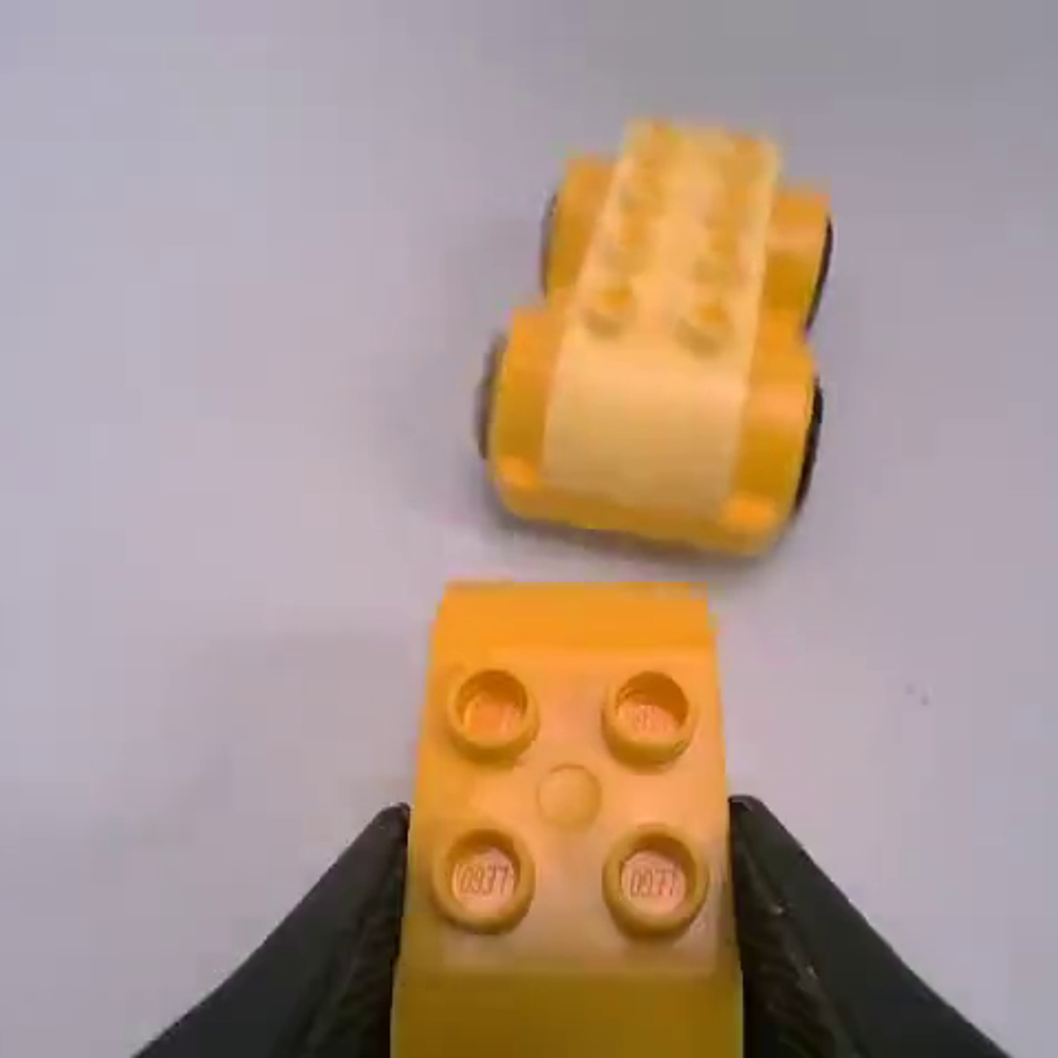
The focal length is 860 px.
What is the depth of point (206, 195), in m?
0.223
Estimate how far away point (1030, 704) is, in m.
0.152
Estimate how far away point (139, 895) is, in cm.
13.3
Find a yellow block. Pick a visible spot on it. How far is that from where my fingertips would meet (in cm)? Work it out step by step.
Where the fingertips would meet: pixel (572, 849), depth ≈ 9.5 cm
Yellow block: pixel (565, 920), depth ≈ 8.1 cm
Ahead = object depth − fingertip depth = 8.1 − 9.5 = -1.4 cm
Right of the fingertips ≈ -0.1 cm
Down from the fingertips ≈ 0.2 cm
Total distance = √(ahead² + right² + down²) = √((-1.4)² + (-0.1)² + 0.2²) = 1.4 cm
